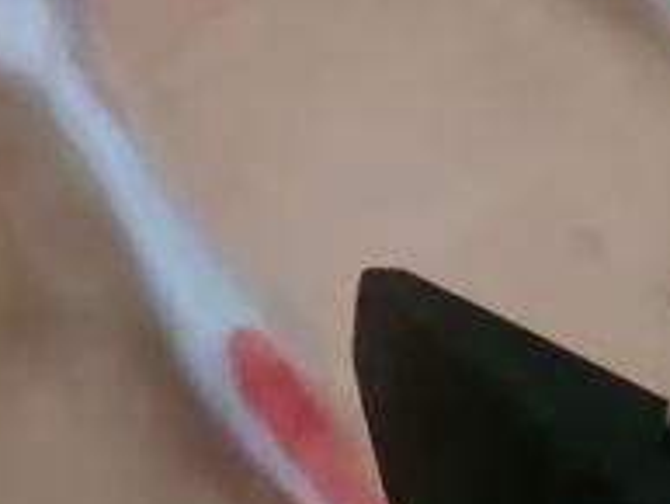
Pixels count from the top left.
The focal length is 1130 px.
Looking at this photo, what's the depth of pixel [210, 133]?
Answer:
The z-distance from the camera to pixel [210, 133] is 156 mm.
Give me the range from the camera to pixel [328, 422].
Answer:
The photo places pixel [328, 422] at a depth of 150 mm.
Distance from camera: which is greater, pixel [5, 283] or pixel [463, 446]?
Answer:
Depth comparison of pixel [5, 283] and pixel [463, 446]: the farther is pixel [5, 283].
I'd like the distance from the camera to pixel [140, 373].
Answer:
The z-distance from the camera to pixel [140, 373] is 143 mm.
